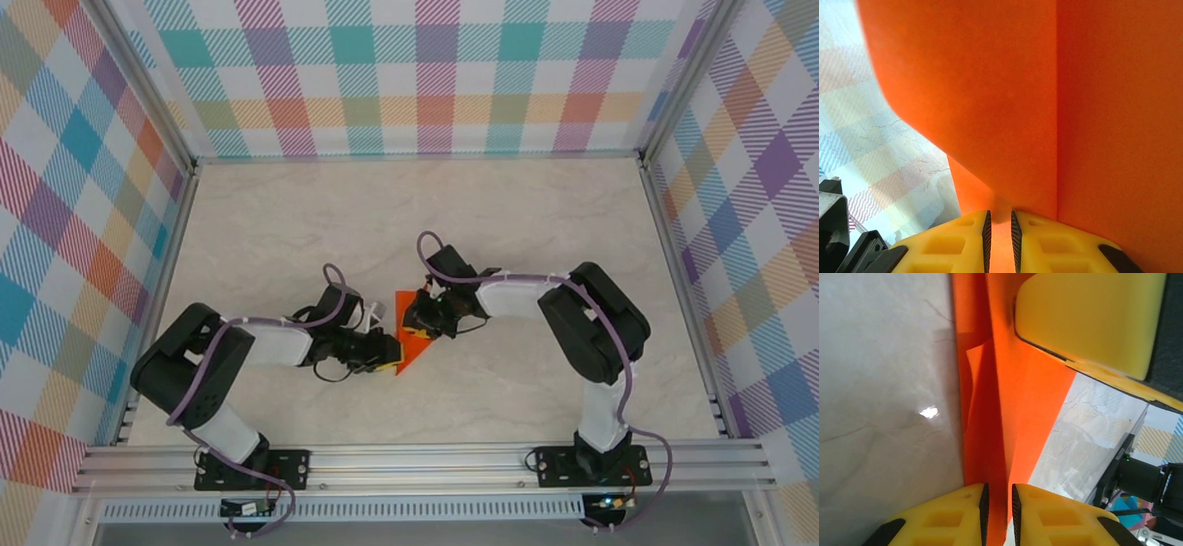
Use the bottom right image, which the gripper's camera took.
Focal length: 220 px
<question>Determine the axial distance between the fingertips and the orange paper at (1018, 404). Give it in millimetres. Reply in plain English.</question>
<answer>In the gripper's forward direction, the gap from the tips to the orange paper at (1018, 404) measures 19 millimetres.</answer>
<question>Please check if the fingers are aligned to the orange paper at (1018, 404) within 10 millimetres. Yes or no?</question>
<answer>no</answer>
